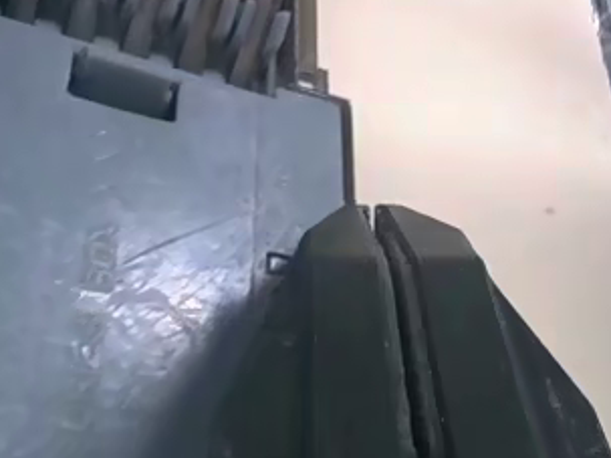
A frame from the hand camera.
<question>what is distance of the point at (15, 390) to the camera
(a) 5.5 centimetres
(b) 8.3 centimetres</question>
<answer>b</answer>
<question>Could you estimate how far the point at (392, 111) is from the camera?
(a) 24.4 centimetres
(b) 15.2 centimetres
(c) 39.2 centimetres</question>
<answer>b</answer>
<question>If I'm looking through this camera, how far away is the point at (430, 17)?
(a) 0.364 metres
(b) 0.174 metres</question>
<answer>b</answer>
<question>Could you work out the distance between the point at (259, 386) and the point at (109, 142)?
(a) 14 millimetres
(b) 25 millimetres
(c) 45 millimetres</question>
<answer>c</answer>
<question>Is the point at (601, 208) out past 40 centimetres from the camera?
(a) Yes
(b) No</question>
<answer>b</answer>
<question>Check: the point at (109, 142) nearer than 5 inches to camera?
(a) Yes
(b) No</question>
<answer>a</answer>
